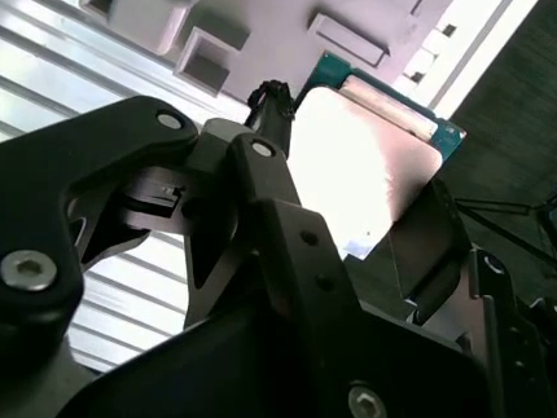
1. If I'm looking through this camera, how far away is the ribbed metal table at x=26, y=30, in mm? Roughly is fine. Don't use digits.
three hundred eighty-three millimetres
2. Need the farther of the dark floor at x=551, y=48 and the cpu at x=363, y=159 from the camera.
the dark floor
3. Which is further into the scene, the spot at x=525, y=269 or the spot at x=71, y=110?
the spot at x=525, y=269
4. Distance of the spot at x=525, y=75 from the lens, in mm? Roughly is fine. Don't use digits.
one thousand one hundred seventy-eight millimetres
